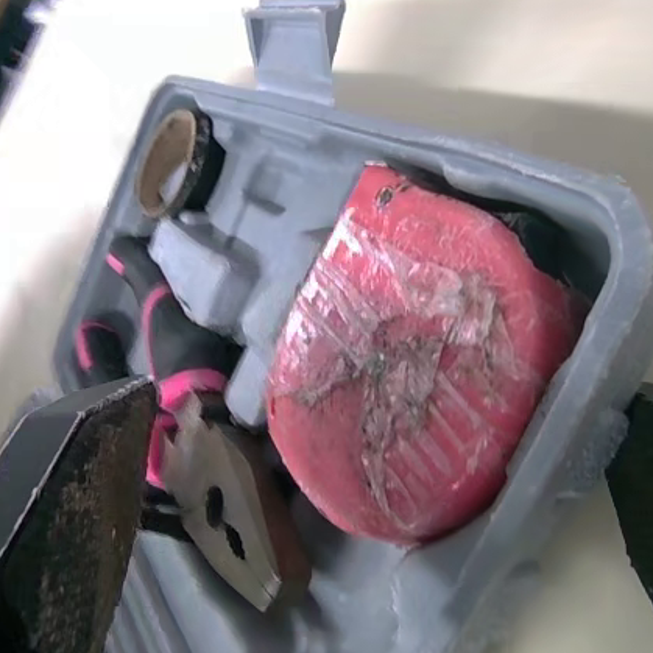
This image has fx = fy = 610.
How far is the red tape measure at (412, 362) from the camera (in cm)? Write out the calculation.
Physical size: about 5.6 cm
Endpoints: (332, 520), (488, 215)
Size in the image = sqrt((488 - 332)^2 + (520 - 215)^2) = 343 px
Distance from the camera = focal length * physical size / size in the image = 610 * 5.6 / 343 = 10.0 cm
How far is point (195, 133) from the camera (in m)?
0.183
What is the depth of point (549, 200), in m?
0.090
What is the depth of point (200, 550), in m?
0.139
